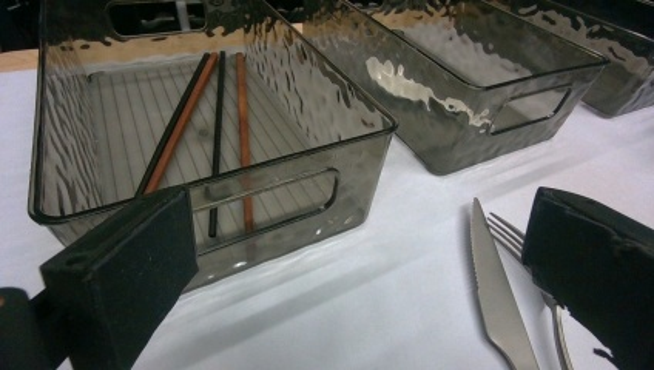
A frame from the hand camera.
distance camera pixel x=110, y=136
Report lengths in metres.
0.255
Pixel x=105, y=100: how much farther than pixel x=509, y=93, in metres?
0.062
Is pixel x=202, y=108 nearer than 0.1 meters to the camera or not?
Nope.
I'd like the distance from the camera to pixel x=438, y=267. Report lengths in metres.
0.203
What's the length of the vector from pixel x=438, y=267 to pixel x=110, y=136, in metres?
0.255
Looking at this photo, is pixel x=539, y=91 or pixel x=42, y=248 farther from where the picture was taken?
pixel x=539, y=91
